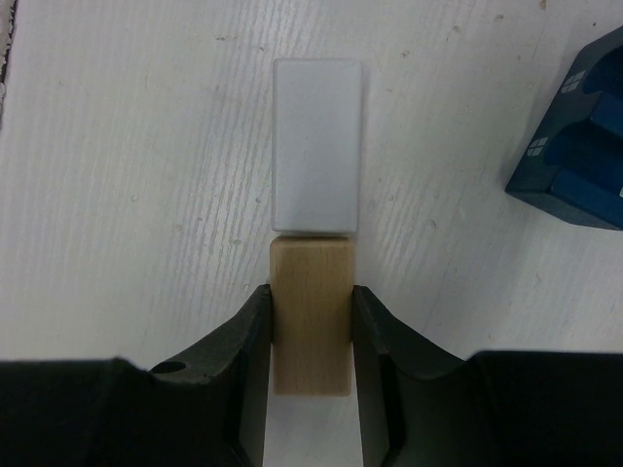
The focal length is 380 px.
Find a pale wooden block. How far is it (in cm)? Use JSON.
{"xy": [311, 311], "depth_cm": 13.1}
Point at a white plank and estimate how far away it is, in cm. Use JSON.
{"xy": [317, 146], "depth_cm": 13.3}
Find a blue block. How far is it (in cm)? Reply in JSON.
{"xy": [573, 146], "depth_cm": 12.4}
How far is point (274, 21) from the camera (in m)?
0.135
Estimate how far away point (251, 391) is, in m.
0.072
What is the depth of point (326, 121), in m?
0.132
